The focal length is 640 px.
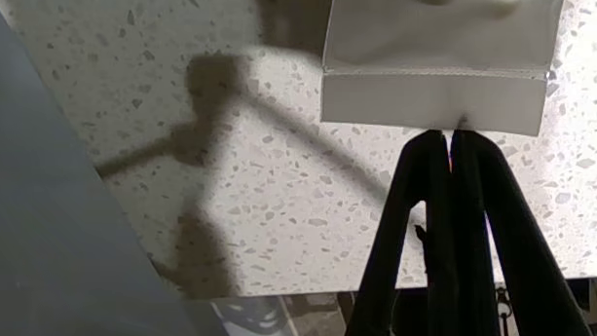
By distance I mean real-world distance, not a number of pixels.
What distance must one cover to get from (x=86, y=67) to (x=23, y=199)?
1003 mm

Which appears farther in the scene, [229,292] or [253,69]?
[229,292]

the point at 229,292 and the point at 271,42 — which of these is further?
the point at 229,292

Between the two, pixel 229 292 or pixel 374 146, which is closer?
pixel 374 146

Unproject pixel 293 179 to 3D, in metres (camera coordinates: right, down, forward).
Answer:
(-0.001, 0.004, 0.231)

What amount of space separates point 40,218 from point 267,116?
41.17 inches

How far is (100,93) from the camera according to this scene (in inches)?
8.56

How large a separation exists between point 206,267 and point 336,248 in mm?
57

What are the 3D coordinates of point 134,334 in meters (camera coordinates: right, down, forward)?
(-0.327, 0.342, 1.362)

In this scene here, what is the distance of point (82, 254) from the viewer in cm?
122.4

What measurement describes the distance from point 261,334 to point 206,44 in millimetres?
557

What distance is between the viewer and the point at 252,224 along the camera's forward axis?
25.0cm

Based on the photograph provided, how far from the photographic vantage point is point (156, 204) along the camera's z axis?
25.0 cm

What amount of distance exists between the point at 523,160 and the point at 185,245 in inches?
5.41

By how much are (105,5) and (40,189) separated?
3.263ft

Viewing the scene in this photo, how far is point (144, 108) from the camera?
21.9cm

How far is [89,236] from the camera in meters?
1.191

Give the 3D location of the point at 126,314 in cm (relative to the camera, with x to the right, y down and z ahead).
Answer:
(-33.5, 29.2, 132.9)

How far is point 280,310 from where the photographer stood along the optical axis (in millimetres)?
699

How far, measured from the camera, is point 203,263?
0.272 metres

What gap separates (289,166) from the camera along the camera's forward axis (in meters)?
0.227
